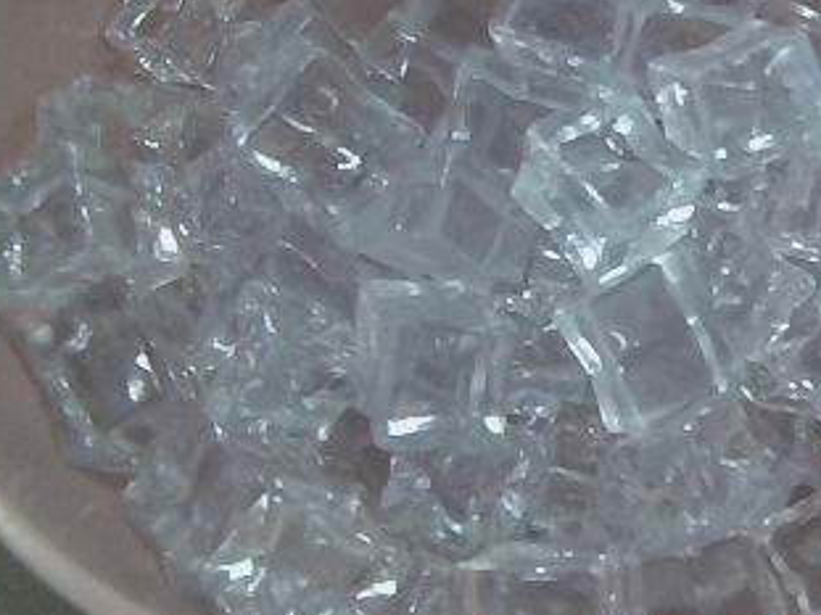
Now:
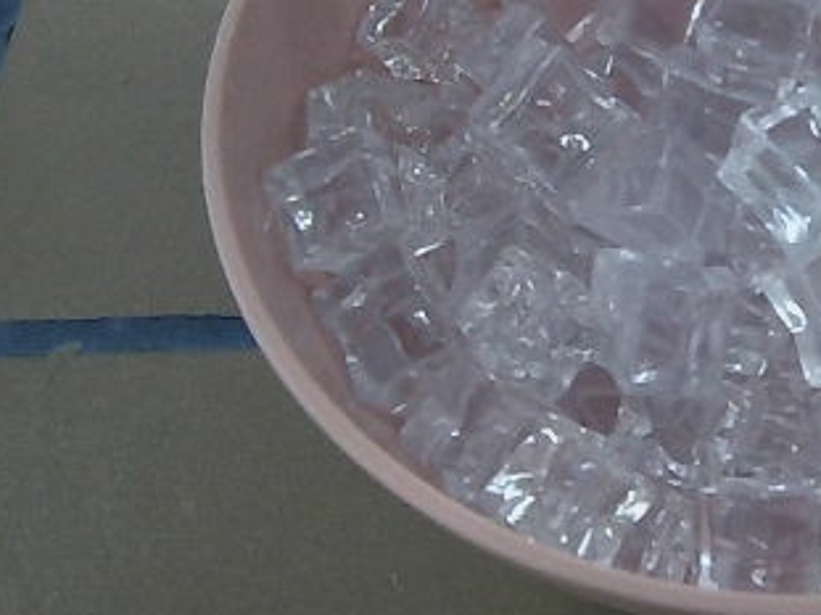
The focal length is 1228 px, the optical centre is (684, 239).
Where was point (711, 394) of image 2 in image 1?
[491, 446]
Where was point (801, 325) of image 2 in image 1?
[595, 366]
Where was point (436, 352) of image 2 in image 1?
[165, 401]
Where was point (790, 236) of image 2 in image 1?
[588, 263]
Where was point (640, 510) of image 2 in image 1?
[390, 588]
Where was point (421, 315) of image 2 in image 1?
[142, 360]
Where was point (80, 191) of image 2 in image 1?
out of view
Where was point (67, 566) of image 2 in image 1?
out of view
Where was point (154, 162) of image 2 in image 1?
out of view
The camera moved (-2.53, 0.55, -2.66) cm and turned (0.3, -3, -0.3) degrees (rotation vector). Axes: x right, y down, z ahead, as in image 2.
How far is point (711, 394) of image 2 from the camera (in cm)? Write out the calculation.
Match in image 1: (491, 446)
Lens distortion: small
Corrected for the turn = (491, 446) rotated by (-0.3, 3, 0.3) degrees = (555, 450)
Shift in x = 555 − 711 = -156 px
Pixels from centre = 555 − 684 = -129 px
Depth = (focal length × move right − pixels from centre × move ahead) / shift = (1228 × (-2.53) − (-129) × (-2.66)) / (-156) = (-3106.84 − 343.14) / (-156) = -3449.98 / (-156) = 22.1 cm
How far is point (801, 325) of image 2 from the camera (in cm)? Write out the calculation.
Match in image 1: (595, 366)
Lens distortion: small
Corrected for the turn = (595, 366) rotated by (-0.3, 3, 0.3) degrees = (659, 372)
Shift in x = 659 − 801 = -142 px
Pixels from centre = 659 − 684 = -25 px
Depth = (focal length × move right − pixels from centre × move ahead) / shift = (1228 × (-2.53) − (-25) × (-2.66)) / (-142) = (-3106.84 − 66.5) / (-142) = -3173.34 / (-142) = 22.3 cm
